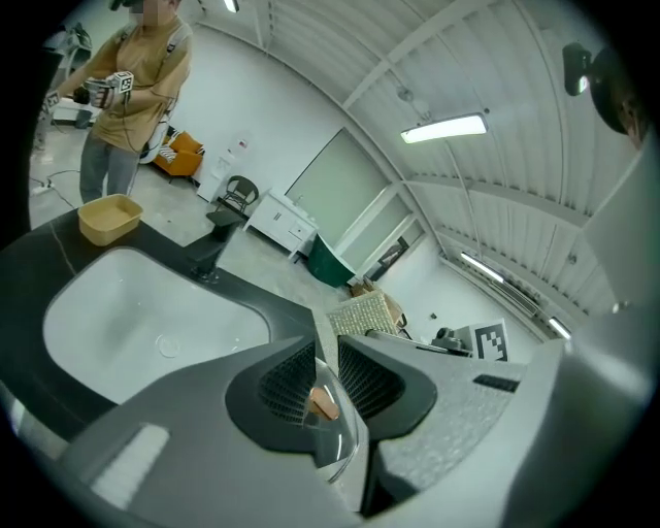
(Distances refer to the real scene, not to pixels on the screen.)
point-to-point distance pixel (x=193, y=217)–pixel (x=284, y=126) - 2.14m.
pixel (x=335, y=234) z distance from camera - 3.52m.
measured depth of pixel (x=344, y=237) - 3.53m.
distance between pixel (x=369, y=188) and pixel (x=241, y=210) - 2.64m.
